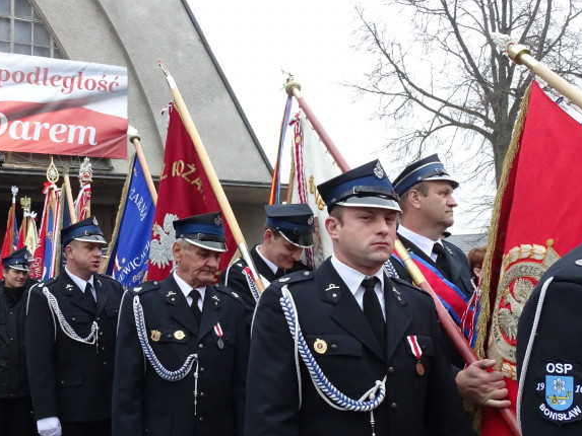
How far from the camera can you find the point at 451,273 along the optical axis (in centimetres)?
372

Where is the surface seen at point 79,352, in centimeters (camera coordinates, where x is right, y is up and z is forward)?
(-145, -93, 471)

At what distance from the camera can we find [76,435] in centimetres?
449

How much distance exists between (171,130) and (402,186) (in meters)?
2.03

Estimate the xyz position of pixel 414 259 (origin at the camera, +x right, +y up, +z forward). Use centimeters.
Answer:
(61, -21, 361)

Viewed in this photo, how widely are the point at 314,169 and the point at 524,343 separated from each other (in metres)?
2.70

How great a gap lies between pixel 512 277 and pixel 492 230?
0.89 ft

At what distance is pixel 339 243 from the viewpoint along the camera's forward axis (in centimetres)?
276

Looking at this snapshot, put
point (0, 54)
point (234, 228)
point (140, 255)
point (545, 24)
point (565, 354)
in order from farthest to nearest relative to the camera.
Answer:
point (545, 24) > point (0, 54) > point (140, 255) > point (234, 228) > point (565, 354)

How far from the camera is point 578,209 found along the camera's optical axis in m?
2.85

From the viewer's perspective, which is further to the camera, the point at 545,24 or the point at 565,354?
the point at 545,24

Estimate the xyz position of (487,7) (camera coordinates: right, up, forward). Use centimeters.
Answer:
(555, 603, 2055)

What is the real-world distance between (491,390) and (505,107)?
58.6ft

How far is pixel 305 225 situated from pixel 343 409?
198cm

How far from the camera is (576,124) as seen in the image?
2.97 metres

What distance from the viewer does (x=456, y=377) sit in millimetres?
2910

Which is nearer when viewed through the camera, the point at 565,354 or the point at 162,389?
the point at 565,354

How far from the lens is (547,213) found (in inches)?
114

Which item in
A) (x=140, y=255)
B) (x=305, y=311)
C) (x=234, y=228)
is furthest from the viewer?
(x=140, y=255)

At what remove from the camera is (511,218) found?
3046mm

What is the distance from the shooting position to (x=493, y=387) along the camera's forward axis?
2786mm

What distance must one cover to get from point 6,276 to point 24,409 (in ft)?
4.52

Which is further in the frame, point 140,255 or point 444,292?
point 140,255
